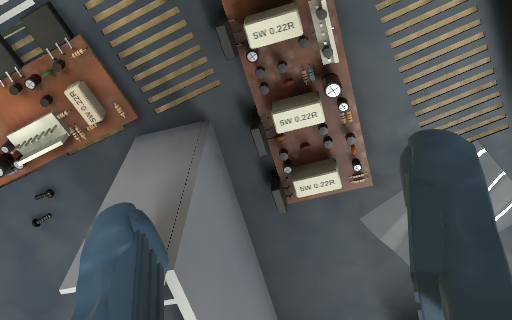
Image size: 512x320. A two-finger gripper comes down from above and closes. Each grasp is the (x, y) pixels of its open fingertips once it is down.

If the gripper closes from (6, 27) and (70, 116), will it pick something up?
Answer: No

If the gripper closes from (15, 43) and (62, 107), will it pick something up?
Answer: No

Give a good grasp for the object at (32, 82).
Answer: [[1, 94], [82, 55]]

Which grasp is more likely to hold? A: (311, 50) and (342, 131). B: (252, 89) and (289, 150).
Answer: A

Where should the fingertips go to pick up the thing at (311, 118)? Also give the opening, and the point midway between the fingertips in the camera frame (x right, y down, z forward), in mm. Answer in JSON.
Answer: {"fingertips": [[289, 69], [325, 132]], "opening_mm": 37, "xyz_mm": [25, -27, 228]}

